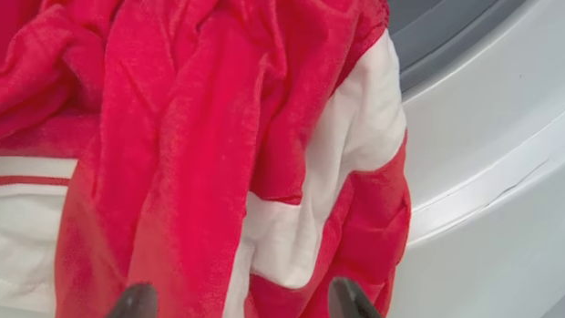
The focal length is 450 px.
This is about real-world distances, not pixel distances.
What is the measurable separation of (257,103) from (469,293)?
21.1cm

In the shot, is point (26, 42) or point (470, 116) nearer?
point (26, 42)

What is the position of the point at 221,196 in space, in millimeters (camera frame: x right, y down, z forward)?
(-16, 10, 115)

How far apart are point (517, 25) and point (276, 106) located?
121 millimetres

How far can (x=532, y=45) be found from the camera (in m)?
0.196

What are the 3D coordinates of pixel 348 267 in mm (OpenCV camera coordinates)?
(26, 43, 172)

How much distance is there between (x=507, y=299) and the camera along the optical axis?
0.278 m

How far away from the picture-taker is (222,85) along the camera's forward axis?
0.408 feet

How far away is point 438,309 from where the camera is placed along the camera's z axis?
0.881 ft

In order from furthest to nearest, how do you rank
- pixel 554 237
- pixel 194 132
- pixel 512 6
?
pixel 554 237 > pixel 512 6 > pixel 194 132

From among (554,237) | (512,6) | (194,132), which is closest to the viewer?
(194,132)

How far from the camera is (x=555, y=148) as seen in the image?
21.5 centimetres

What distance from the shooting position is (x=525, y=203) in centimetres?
22.7

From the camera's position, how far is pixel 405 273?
0.792 ft

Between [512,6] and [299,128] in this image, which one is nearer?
[299,128]

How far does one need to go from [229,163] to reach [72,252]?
0.222 ft

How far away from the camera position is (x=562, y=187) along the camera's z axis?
22.5 cm

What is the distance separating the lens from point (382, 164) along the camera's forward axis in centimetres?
15.1

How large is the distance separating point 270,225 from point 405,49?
0.093 metres

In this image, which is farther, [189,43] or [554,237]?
[554,237]

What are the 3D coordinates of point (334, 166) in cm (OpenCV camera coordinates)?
(1.7, 0.3, 14.2)

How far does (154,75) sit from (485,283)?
0.750ft

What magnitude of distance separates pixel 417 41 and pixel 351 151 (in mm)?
61
